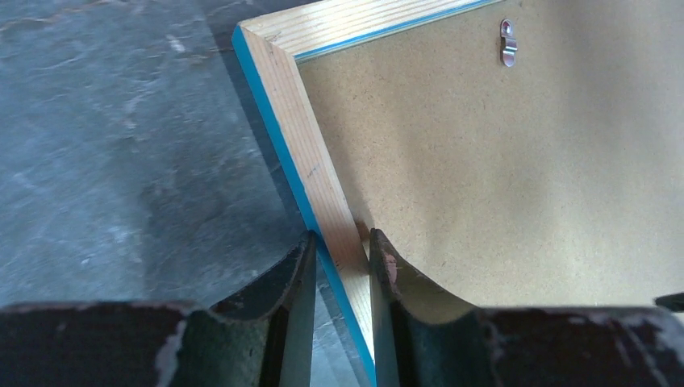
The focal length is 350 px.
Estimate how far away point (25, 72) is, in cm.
10.9
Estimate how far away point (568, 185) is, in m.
0.205
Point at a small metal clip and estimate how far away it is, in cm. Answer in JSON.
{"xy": [509, 43], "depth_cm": 17.9}
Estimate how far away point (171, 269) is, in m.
0.132
